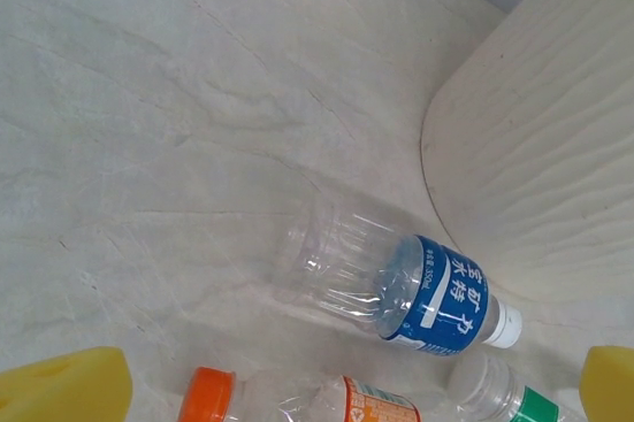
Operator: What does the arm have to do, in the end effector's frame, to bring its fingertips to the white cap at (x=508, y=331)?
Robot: 9.9 cm right, 12.9 cm down, 15.3 cm forward
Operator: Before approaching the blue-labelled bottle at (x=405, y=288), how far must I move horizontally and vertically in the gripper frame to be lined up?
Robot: 3.0 cm right, 8.2 cm down
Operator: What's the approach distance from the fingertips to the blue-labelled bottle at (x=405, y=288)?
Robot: approx. 13.7 cm
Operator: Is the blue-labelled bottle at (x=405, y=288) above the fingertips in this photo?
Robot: yes
